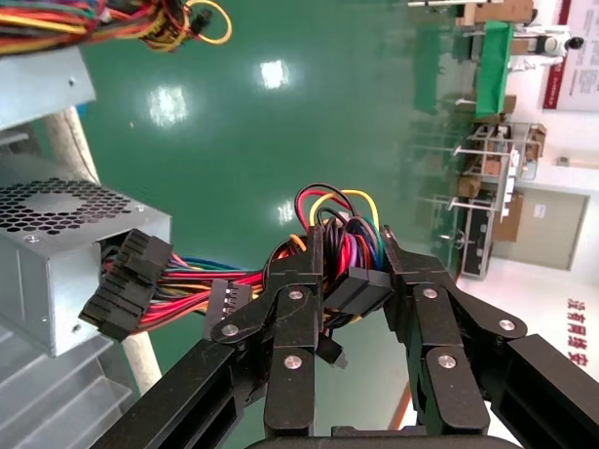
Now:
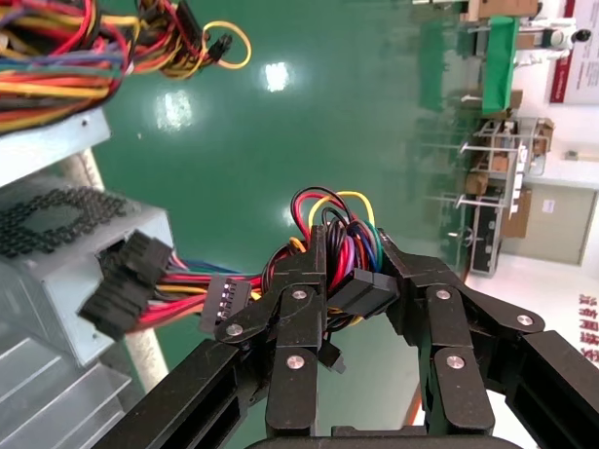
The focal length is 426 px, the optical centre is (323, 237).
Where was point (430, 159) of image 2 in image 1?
[424, 161]
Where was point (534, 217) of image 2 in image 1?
[525, 222]
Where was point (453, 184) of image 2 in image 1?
[446, 187]
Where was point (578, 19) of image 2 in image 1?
[571, 27]
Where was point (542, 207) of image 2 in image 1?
[533, 212]
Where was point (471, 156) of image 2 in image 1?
[465, 159]
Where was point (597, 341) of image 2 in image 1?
[584, 345]
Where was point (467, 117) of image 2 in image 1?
[461, 120]
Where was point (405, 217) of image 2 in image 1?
[397, 218]
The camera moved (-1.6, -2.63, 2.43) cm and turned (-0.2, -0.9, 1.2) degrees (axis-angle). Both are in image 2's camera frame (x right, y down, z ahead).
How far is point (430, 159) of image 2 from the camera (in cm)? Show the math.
In image 1: (424, 161)
Lens distortion: small
Corrected for the turn = (424, 161) rotated by (0.2, 0.9, -1.2) degrees = (430, 157)
Parallax in y = 157 - 159 = -2 px, too small to triangulate
Depth ≈ 519.6 cm
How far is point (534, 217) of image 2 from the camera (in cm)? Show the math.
In image 1: (525, 222)
Lens distortion: small
Corrected for the turn = (525, 222) rotated by (0.2, 0.9, -1.2) degrees = (533, 216)
Parallax in x = 533 - 534 = -1 px, too small to triangulate
Depth ≈ 890.6 cm
